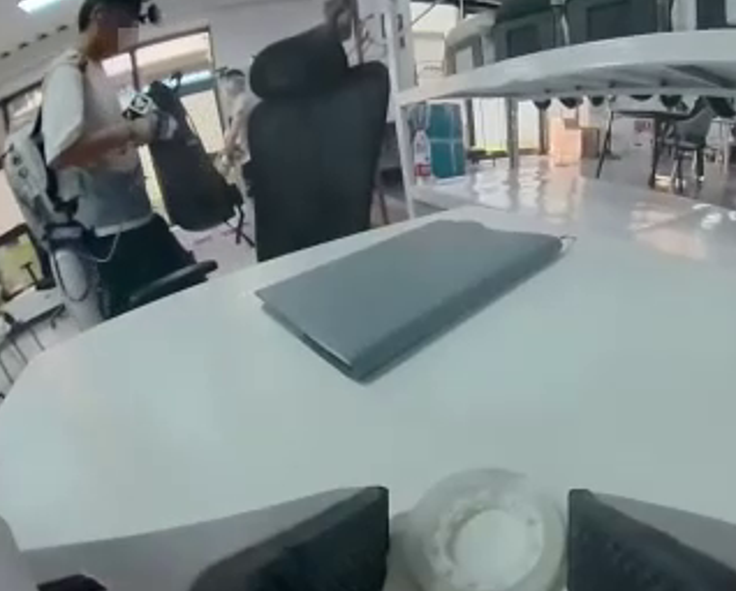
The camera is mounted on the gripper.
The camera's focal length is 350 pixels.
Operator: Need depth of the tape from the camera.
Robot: 3.5 inches
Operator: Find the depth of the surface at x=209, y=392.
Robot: 8.7 inches
